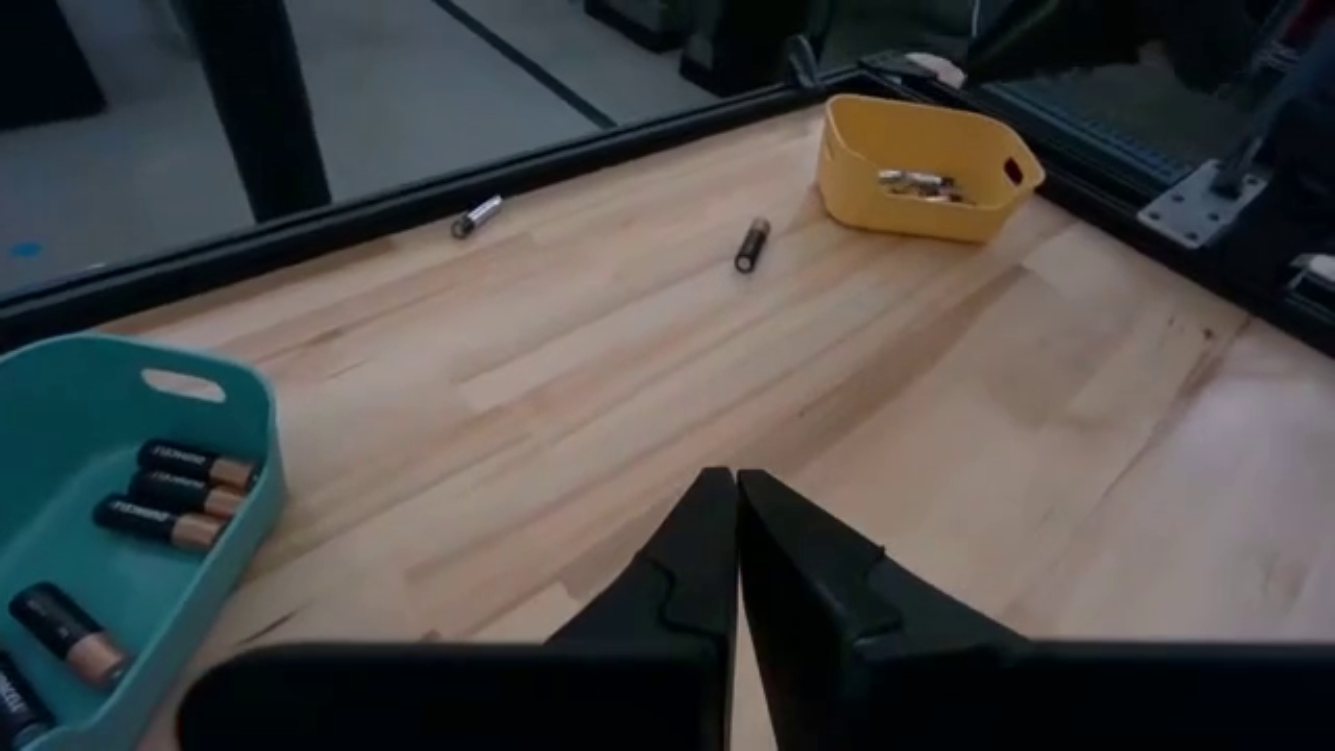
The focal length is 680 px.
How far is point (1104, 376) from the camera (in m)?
0.429
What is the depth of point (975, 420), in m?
0.384
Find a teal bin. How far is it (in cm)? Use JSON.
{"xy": [86, 407], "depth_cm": 27.1}
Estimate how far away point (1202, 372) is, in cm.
44.6
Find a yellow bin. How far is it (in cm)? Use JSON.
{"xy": [887, 134], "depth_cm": 53.5}
